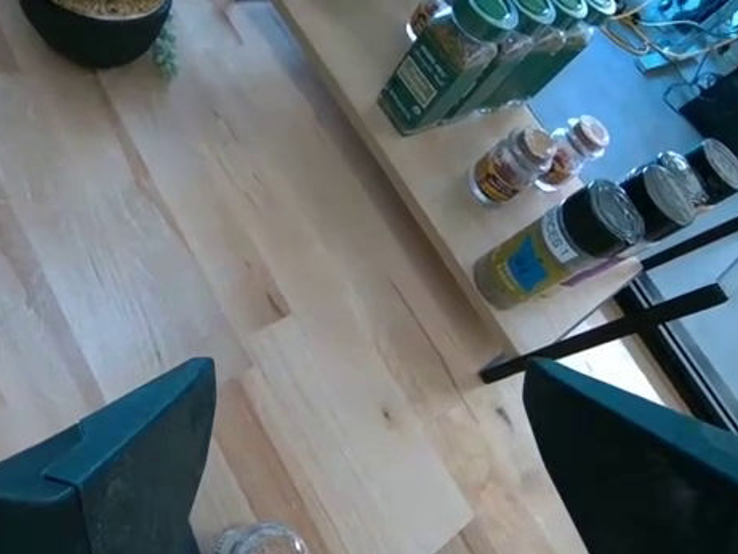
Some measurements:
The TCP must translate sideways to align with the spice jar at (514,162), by 13.1 cm right.
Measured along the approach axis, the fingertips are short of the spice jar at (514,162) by 29.5 cm.
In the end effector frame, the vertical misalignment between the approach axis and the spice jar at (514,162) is 0.9 cm up.
